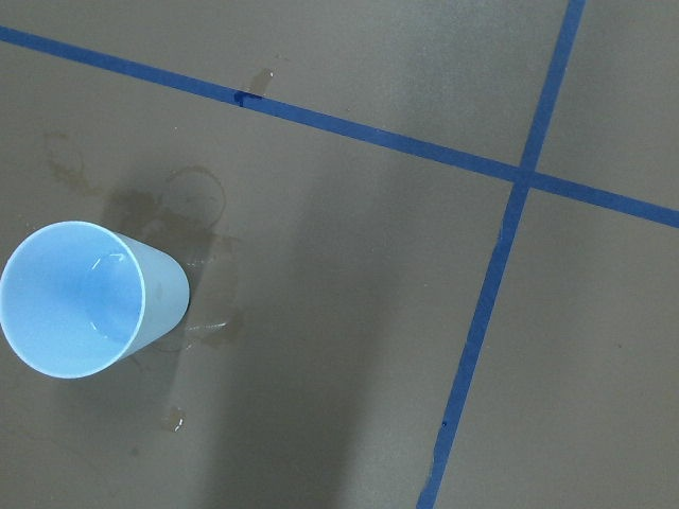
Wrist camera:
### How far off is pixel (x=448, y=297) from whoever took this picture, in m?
0.304 m

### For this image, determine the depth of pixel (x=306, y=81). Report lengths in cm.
31.6 cm

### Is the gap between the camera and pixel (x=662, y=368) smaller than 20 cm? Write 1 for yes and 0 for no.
0

